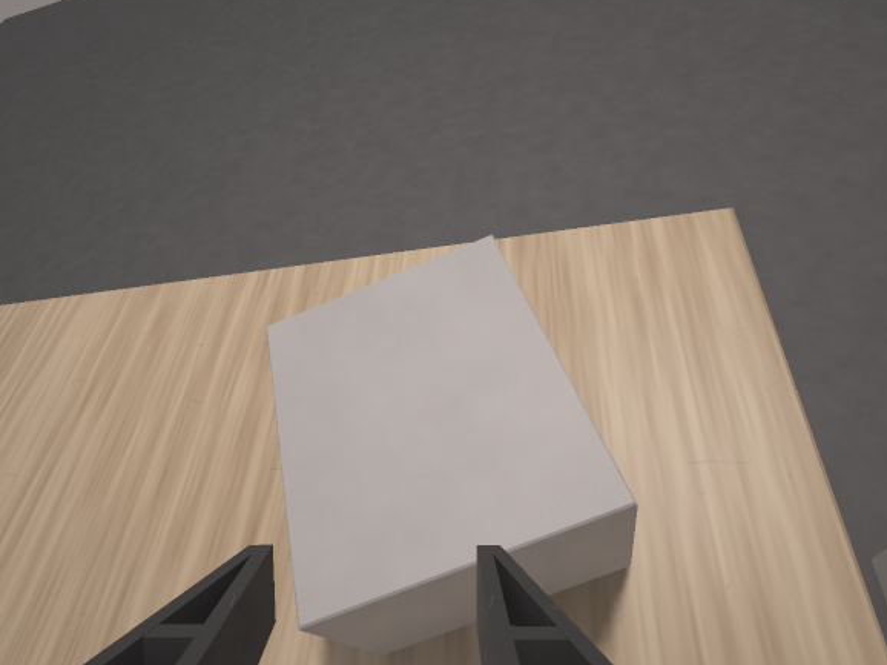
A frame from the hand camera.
Taken left-right from the claw, the box at (435, 453) is located 11 mm right.
The end-effector-frame vertical offset from the gripper line to the surface at (554, 323) comes out to 22 mm up.
Seen from the wrist camera, the surface at (554, 323) is offset from the fingertips by 80 mm right.
Depth-wise, along the approach, the box at (435, 453) lies in front of the fingers by 101 mm.
The distance separating the surface at (393, 444) from the fingertips is 108 mm.
The estimated depth of the surface at (554, 323) from the camera is 311 mm.
